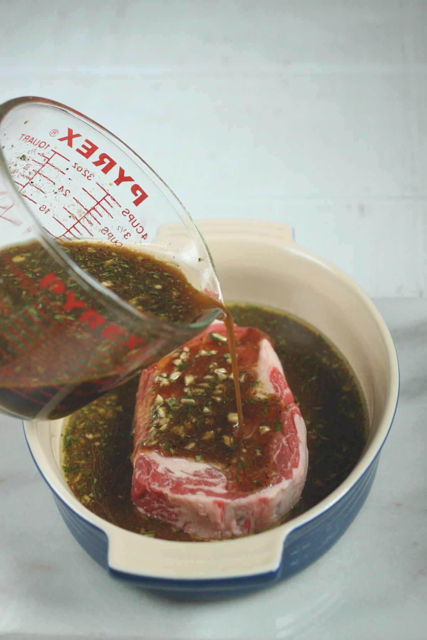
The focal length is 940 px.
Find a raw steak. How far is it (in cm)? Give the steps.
Pixel: (204, 478)
Edges: (210, 537), (223, 324)
Size in the image = √((223 - 210)² + (537 - 324)²) = 213 px
True size ≈ 12.5 cm
Distance = focal length · true size / size in the image = 940 · 12.5 / 213 = 55.2 cm
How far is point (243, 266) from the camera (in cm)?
67.5
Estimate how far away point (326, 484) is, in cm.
56.8
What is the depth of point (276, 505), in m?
0.536
